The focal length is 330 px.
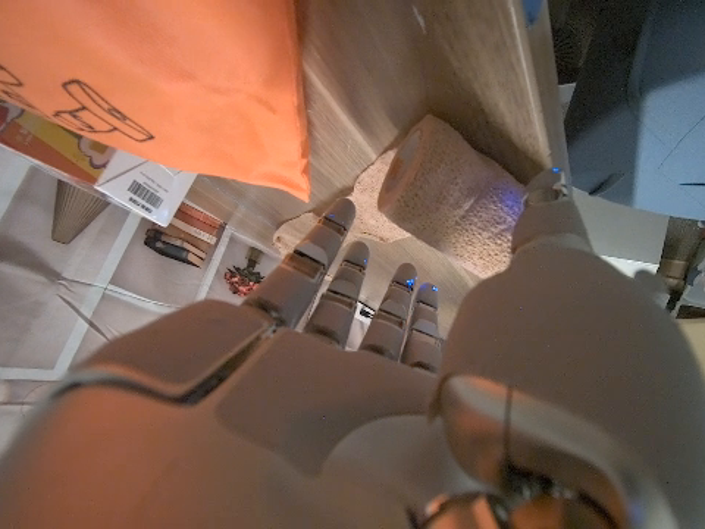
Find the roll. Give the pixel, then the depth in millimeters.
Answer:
(434,191), 138 millimeters

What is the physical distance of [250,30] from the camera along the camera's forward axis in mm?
123

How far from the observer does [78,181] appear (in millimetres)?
289

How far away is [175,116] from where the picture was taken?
0.511 ft

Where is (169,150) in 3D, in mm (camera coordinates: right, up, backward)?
(-87, 51, -178)

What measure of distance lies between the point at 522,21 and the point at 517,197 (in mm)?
65

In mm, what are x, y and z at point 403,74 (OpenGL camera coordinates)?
(23, 77, -144)

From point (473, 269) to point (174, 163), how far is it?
0.17m

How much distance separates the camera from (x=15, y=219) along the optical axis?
604 millimetres

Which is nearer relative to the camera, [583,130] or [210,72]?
[210,72]

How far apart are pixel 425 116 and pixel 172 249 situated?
698 mm

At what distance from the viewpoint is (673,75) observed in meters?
0.46

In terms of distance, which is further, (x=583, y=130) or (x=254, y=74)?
(x=583, y=130)

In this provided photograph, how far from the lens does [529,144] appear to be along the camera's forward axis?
0.14 meters

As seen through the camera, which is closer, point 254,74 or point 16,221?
point 254,74

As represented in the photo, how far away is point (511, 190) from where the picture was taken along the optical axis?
144 mm

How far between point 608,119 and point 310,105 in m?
0.66

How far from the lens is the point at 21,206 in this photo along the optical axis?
60.3 centimetres
